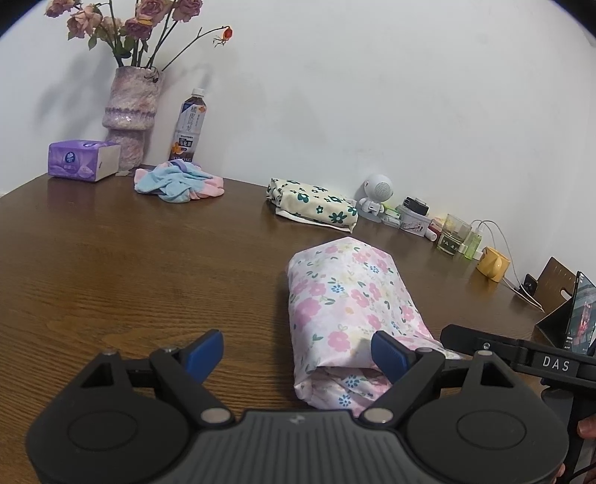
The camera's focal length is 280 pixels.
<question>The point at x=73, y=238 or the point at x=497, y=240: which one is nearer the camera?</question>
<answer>Weighing the point at x=73, y=238 against the point at x=497, y=240 for camera distance, the nearer is the point at x=73, y=238.</answer>
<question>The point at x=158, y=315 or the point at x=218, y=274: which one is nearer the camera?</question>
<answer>Weighing the point at x=158, y=315 against the point at x=218, y=274 for camera distance, the nearer is the point at x=158, y=315.</answer>
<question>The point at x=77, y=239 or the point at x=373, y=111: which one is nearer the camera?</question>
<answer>Weighing the point at x=77, y=239 against the point at x=373, y=111 for camera distance, the nearer is the point at x=77, y=239.</answer>
